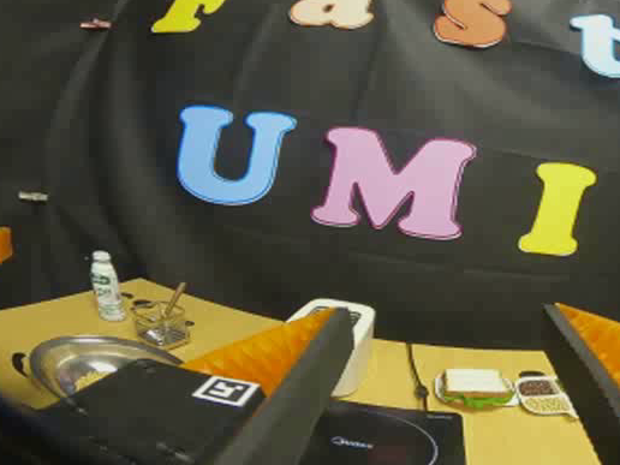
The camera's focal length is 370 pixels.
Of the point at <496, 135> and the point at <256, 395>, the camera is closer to the point at <256, 395>.
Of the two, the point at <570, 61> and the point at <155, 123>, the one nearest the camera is the point at <570, 61>.
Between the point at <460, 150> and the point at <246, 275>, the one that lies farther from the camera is the point at <246, 275>.
